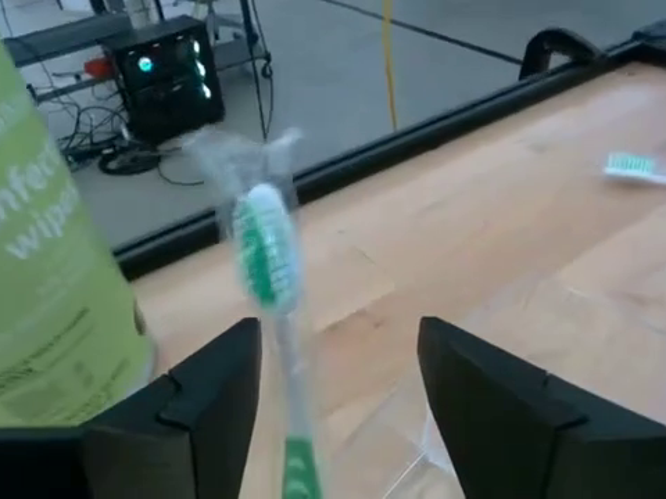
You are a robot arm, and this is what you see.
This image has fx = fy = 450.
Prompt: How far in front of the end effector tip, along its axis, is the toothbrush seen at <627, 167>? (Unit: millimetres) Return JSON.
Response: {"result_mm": 241}

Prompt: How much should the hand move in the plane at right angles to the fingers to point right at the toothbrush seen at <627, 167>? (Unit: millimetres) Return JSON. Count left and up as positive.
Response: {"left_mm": -238, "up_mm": 3}

